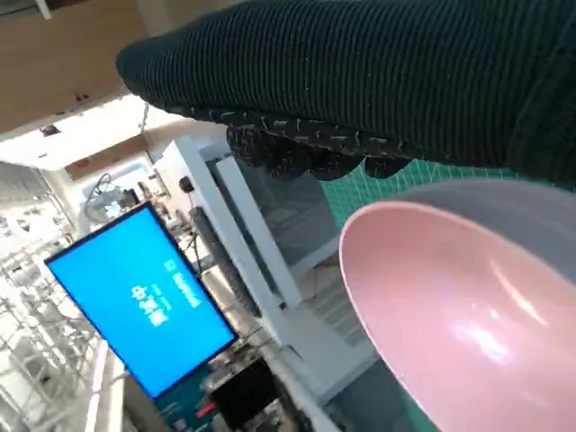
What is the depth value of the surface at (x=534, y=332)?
It's about 0.134 meters away.
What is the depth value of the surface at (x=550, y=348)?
It's about 0.130 meters away.
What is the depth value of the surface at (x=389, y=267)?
It's about 0.145 meters away.
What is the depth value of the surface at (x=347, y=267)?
It's about 0.149 meters away.
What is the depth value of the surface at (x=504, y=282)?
It's about 0.138 meters away.
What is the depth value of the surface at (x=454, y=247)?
It's about 0.136 meters away.
